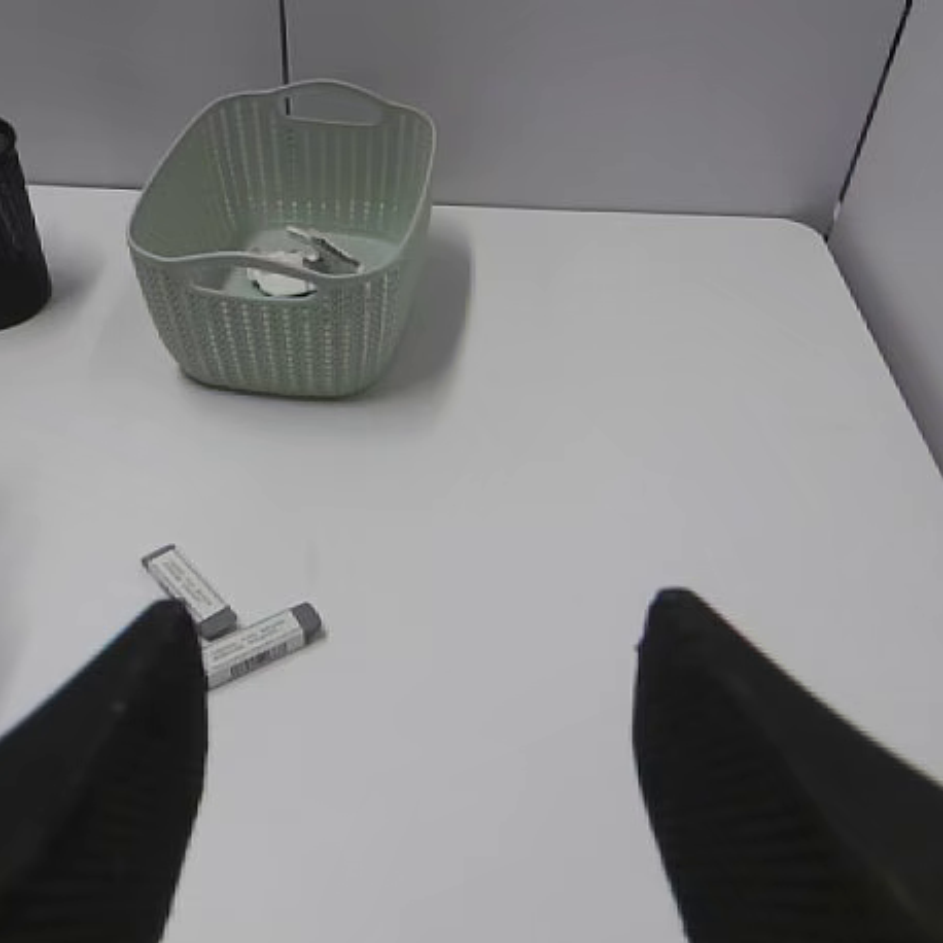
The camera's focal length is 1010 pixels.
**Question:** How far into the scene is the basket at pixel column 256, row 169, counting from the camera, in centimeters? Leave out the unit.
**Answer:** 66.2

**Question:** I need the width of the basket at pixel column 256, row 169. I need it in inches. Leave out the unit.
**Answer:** 6.1

